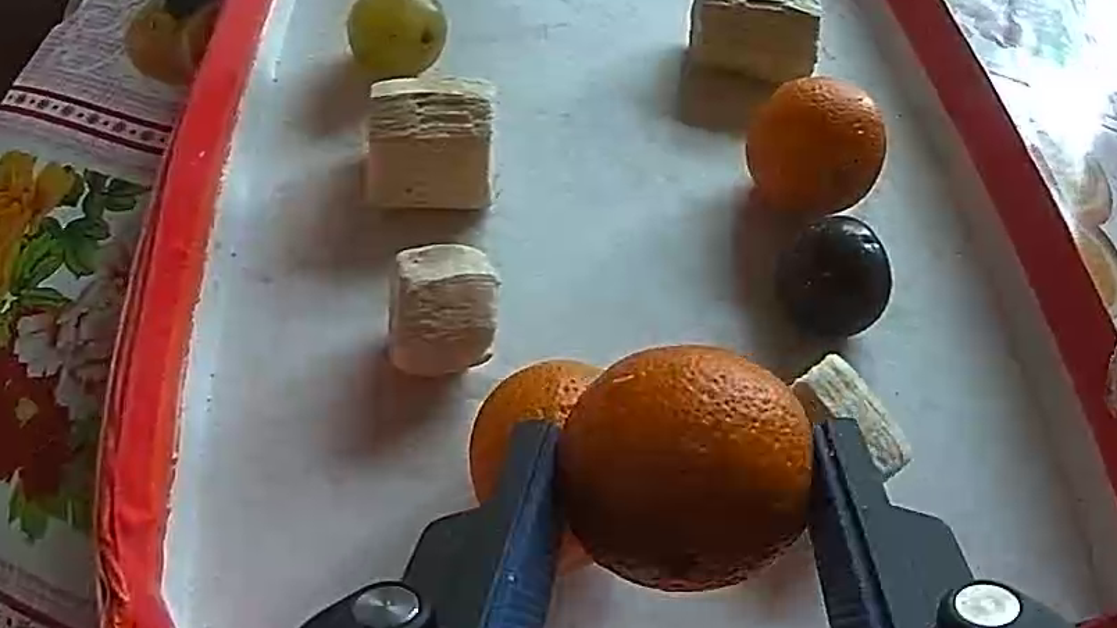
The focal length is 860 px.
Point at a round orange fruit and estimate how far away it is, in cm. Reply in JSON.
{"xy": [682, 467], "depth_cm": 10.2}
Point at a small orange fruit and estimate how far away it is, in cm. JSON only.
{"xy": [821, 135], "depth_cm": 20.2}
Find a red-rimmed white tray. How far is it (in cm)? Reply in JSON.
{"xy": [274, 467], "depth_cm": 14.5}
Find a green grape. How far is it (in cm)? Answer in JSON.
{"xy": [396, 28], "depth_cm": 20.6}
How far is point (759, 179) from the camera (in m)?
0.212
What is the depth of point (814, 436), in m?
0.115
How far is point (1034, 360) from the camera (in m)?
0.204
